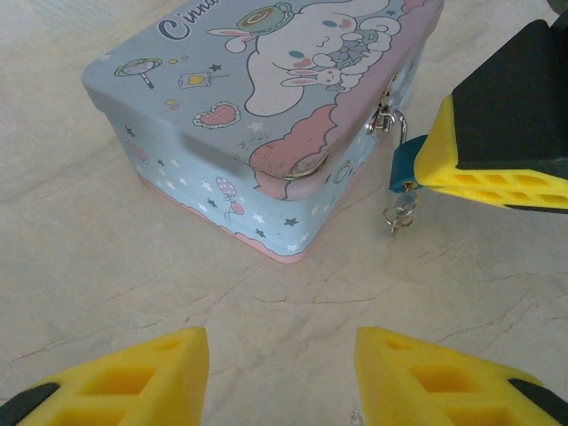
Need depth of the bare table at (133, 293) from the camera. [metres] 0.181 metres
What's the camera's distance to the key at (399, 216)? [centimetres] 20.3 centimetres
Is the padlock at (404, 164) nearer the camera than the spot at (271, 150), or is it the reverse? the spot at (271, 150)
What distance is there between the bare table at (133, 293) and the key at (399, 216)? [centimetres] 15.3 centimetres
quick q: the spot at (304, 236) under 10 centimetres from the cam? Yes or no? no
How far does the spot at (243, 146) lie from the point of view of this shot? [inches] 5.5 inches
